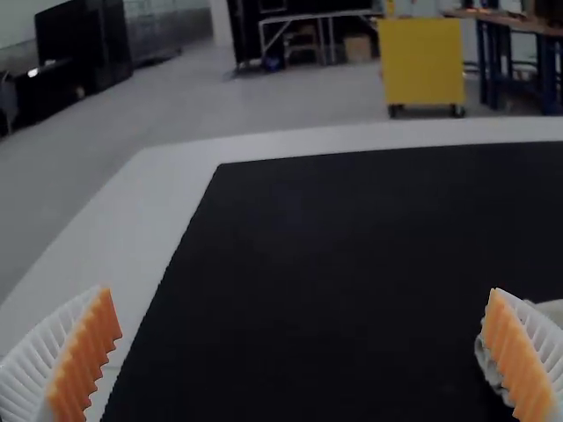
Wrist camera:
<question>What's the distance to the spot at 142,364 from the camera position? Reply in plain English.</question>
<answer>Depth: 40.7 centimeters.</answer>
<question>I need to know which of the spot at 479,30 and the spot at 420,294 is farther from the camera. Reply in plain English.</question>
<answer>The spot at 479,30, it's more distant.</answer>
<question>Tell me the depth offset from the spot at 188,280 to the spot at 517,177. Reply in plain English.</question>
<answer>Just about 17.2 centimeters.</answer>
<question>How far are the spot at 188,280 and the spot at 142,364 from each other? Reply in plain English.</question>
<answer>14.8 centimeters</answer>
<question>From this vantage point, how far off is the spot at 222,90? Reply in plain English.</question>
<answer>Maybe 570.4 centimeters.</answer>
<question>What distance separates the spot at 420,294 from the spot at 479,30? Reply in plain English.</question>
<answer>The distance is about 458.7 centimeters.</answer>
<question>Give the 3D distance separating the spot at 517,177 and the spot at 222,90. Reply in plain English.</question>
<answer>That's roughly 538.5 centimeters.</answer>
